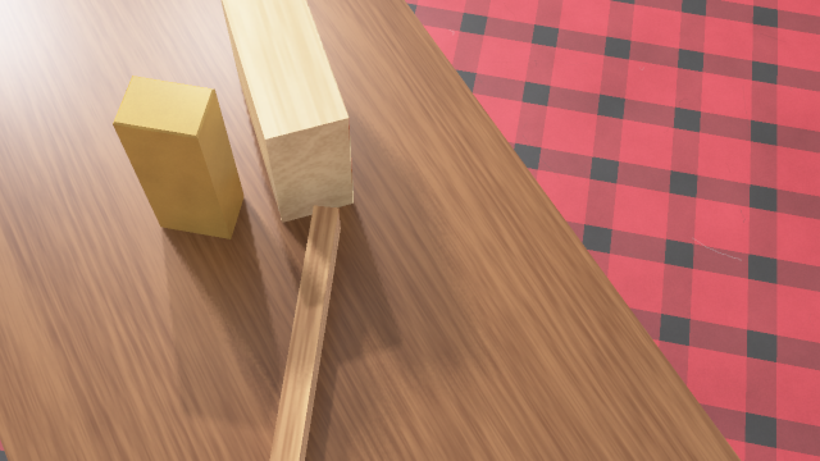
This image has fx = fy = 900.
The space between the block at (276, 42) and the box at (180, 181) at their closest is 1.3 cm.
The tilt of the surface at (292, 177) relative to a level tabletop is 90 deg.
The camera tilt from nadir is 28 deg.
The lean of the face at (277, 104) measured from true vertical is 90 deg.
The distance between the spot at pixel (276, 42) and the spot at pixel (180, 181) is 7.0 cm.
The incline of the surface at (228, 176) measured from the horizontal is 90 deg.
